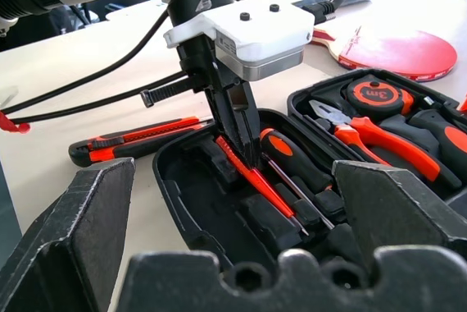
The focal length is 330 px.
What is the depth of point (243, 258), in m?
0.218
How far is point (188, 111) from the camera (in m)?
0.364
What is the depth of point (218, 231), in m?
0.234
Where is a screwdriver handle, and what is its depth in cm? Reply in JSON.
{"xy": [279, 148], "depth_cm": 27.4}
